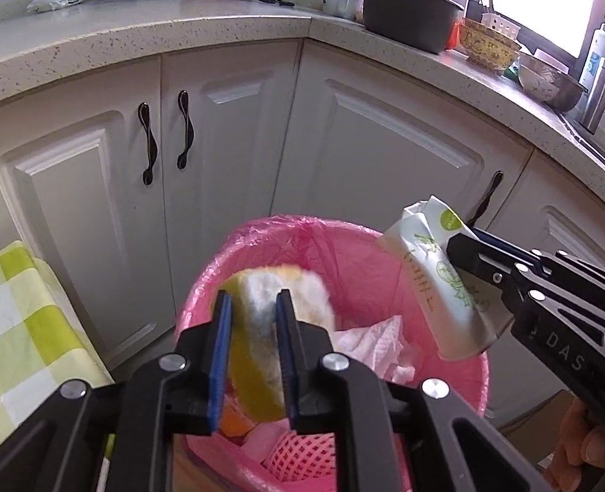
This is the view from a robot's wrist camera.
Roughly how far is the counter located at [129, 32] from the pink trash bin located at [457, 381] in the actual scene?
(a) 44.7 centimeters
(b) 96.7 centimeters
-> a
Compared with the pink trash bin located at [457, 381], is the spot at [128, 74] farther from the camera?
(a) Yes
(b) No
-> a
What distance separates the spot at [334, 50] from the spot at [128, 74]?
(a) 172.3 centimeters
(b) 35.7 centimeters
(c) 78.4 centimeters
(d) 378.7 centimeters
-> b
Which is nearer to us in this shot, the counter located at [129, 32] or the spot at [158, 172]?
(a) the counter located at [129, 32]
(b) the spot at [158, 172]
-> a
